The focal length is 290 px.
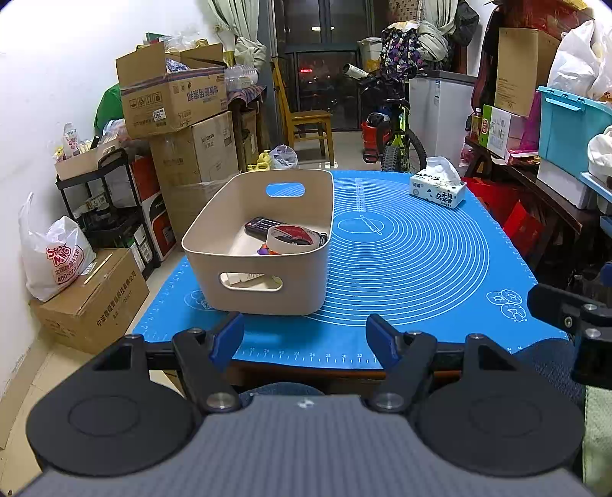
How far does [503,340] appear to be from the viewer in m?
0.33

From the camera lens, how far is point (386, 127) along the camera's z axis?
5.920 ft

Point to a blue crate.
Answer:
(569, 130)

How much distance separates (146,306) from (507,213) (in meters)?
1.71

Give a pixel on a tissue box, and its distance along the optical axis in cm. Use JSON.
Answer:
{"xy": [438, 189], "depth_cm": 66.0}

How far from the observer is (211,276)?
360mm

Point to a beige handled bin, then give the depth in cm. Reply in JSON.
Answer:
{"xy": [229, 245], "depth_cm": 54.3}

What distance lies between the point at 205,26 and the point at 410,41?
63.61 inches

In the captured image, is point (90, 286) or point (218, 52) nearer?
point (90, 286)

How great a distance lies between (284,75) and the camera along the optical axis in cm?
279.6

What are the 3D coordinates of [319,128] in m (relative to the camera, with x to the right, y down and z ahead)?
(0.112, -1.117, 2.465)

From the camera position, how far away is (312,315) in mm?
406

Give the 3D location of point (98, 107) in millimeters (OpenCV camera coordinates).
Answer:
(-1128, -768, 1086)

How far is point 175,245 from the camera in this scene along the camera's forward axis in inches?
56.42

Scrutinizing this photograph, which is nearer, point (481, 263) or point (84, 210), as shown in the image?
point (481, 263)

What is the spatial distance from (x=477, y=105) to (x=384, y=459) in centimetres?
170.8

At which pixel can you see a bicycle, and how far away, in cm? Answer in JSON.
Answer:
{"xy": [393, 137], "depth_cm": 124.9}

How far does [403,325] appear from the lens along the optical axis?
14.95 inches

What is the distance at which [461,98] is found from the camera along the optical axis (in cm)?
135.5

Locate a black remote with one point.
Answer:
(262,223)

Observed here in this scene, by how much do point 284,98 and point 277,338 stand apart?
210.6 cm

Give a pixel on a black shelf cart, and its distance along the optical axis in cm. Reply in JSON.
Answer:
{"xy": [113, 236], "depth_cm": 102.8}

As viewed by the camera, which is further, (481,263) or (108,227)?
(108,227)
